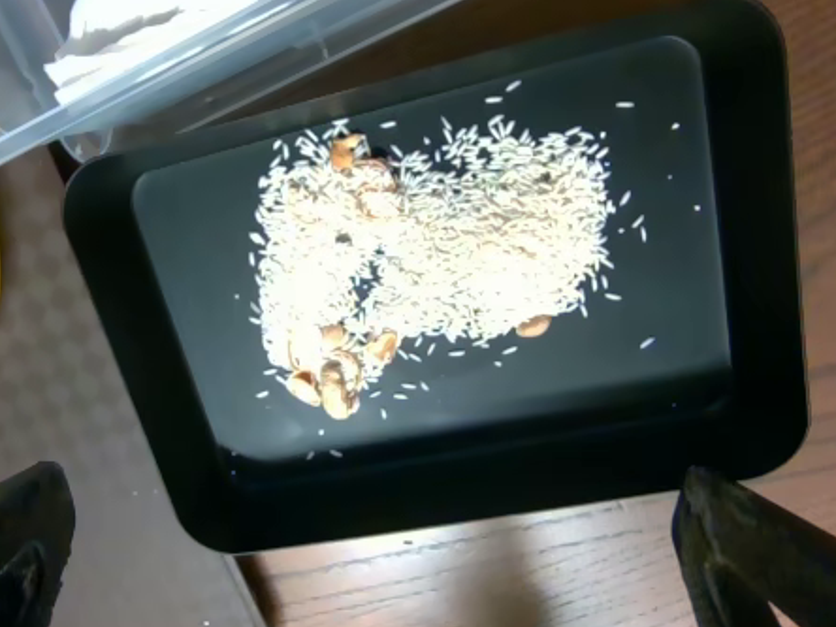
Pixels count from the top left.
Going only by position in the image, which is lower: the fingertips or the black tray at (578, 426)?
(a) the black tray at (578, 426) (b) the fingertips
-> b
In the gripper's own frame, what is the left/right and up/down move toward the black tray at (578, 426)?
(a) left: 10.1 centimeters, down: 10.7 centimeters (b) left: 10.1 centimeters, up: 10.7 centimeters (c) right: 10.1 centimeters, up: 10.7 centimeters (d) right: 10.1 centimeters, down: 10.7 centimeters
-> d
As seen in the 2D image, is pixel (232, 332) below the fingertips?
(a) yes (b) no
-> b
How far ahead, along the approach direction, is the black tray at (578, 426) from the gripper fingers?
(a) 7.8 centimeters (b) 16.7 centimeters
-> b
